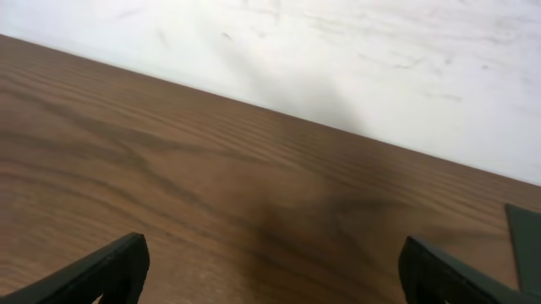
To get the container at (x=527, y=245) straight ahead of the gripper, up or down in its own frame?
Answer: down
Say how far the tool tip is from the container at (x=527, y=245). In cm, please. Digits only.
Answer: 26.8
